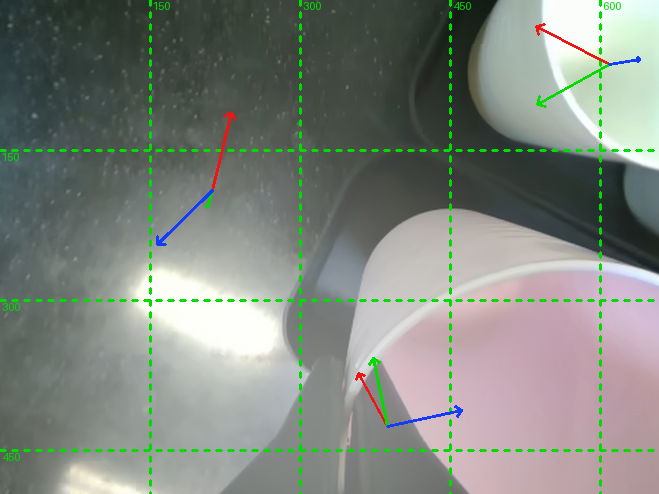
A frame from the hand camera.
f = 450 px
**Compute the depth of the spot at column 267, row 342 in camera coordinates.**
approx. 201mm

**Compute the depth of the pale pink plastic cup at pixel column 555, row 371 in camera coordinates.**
approx. 130mm

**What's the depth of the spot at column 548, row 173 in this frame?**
approx. 197mm

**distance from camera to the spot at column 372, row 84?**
approx. 190mm

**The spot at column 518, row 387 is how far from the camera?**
approx. 137mm

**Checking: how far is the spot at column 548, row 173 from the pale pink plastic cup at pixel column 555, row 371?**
approx. 101mm

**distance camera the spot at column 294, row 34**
approx. 185mm

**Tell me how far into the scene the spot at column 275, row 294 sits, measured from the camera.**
approx. 199mm

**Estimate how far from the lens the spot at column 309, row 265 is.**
approx. 197mm

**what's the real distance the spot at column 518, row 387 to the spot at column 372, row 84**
approx. 131mm

